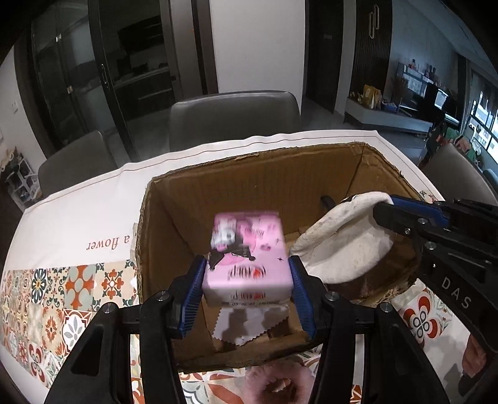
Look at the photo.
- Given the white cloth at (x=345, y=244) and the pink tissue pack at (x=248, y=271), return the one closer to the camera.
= pink tissue pack
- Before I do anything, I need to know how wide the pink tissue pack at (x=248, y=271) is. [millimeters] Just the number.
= 47
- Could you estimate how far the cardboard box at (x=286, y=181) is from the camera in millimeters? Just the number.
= 192
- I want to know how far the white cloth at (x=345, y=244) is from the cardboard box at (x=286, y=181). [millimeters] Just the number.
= 87
